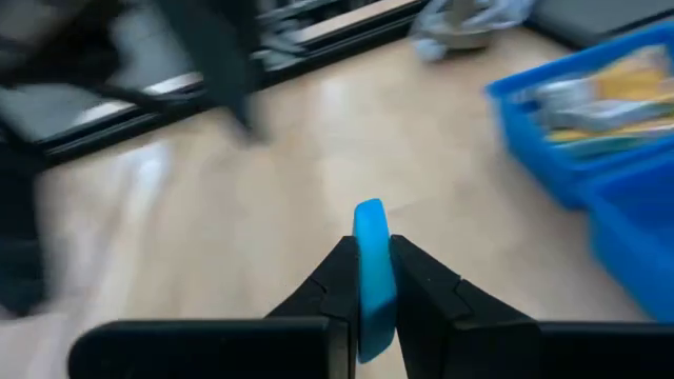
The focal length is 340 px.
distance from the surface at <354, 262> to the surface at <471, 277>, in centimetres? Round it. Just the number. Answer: 18
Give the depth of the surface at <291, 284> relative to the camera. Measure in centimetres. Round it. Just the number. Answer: 27
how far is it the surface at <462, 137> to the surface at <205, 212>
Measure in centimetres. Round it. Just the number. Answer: 27
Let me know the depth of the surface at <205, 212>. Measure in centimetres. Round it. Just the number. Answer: 36
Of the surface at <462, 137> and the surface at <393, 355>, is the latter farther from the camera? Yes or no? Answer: No
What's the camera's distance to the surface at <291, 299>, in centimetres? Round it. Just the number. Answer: 7
